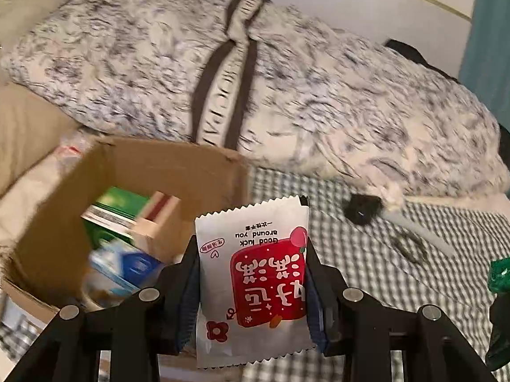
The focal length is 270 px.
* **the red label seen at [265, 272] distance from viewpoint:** 9.5 cm
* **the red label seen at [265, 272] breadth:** 2.6 cm
